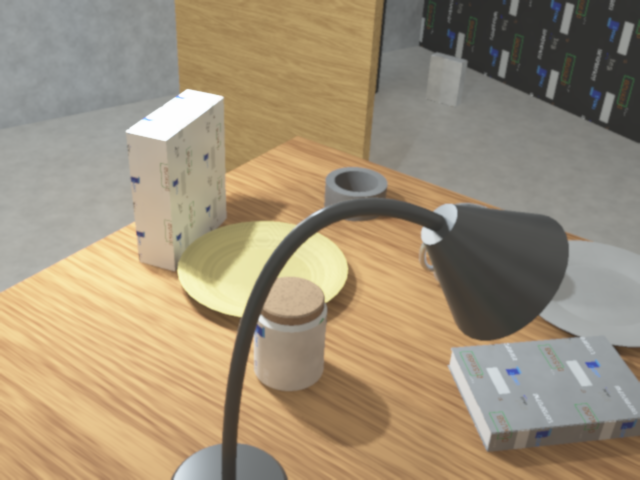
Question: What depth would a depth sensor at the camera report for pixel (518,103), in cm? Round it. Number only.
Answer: 385

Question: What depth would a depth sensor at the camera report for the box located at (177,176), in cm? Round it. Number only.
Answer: 107

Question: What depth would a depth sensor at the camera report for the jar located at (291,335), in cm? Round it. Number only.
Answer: 88

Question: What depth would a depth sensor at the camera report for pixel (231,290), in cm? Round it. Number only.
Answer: 109

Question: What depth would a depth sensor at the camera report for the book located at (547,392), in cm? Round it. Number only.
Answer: 91

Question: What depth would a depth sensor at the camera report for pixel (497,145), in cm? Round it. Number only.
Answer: 342

